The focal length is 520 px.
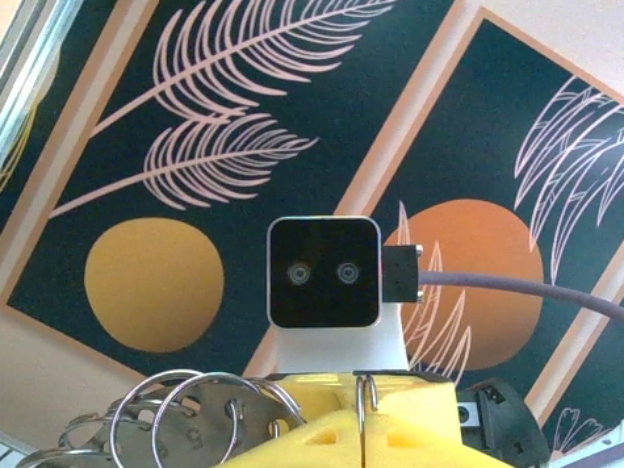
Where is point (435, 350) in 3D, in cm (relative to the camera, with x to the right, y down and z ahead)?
(16.4, 15.5, 67.6)

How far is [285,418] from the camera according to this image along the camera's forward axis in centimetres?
11.7

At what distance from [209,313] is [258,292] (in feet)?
0.23

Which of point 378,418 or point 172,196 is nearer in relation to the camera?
point 378,418

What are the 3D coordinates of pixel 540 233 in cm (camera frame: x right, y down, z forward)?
(29.8, -0.1, 65.5)

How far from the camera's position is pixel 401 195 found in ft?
2.16

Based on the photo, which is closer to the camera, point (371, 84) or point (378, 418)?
point (378, 418)

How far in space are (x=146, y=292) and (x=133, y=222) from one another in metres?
0.09

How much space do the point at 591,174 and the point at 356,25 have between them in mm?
353

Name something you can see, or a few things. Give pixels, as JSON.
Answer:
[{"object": "keyring", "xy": [132, 456]}]

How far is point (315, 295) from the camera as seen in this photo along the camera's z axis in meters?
0.19

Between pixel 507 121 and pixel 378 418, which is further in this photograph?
pixel 507 121

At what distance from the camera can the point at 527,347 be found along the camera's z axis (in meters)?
0.67

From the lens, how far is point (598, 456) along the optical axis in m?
0.30

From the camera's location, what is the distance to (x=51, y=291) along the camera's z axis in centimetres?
68.7

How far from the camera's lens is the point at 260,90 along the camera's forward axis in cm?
65.0

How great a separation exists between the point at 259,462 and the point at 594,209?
0.69m

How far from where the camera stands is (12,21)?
61.6 cm
